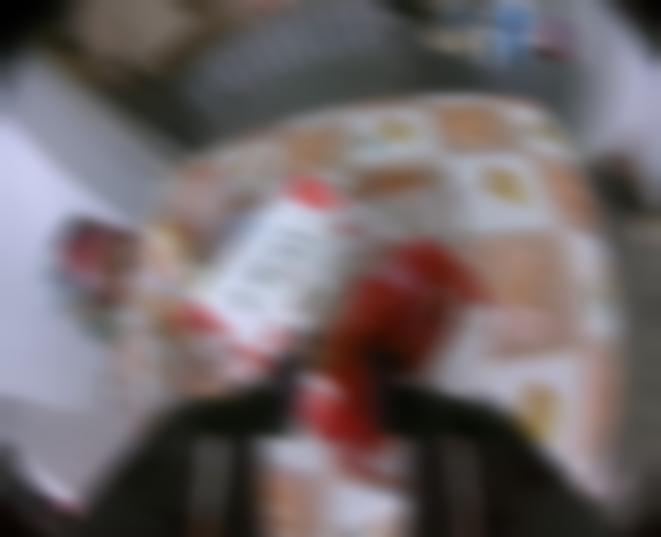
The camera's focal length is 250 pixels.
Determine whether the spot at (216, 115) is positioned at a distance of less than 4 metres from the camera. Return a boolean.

True

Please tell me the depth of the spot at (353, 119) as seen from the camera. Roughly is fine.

Approx. 0.3 metres

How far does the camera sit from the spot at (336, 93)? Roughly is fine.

Approx. 1.3 metres

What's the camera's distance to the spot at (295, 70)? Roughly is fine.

Approx. 1.5 metres

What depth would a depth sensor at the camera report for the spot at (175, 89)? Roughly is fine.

Approx. 1.4 metres

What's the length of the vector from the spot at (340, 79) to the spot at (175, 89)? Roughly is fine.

Approx. 1.4 metres

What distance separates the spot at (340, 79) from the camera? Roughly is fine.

Approx. 1.3 metres

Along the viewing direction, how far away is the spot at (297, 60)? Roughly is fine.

Approx. 1.5 metres

